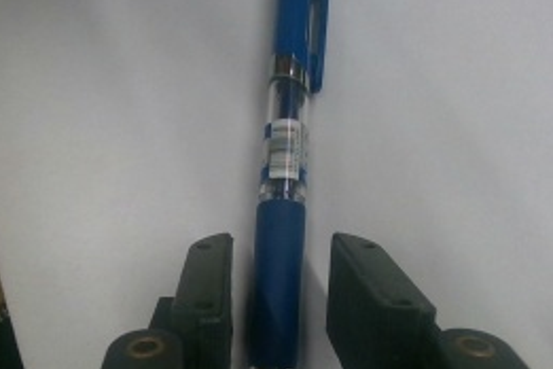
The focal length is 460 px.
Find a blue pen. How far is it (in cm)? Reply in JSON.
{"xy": [297, 60], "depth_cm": 12.6}
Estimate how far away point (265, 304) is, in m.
0.097
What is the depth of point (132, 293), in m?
0.113
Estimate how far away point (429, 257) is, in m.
0.115
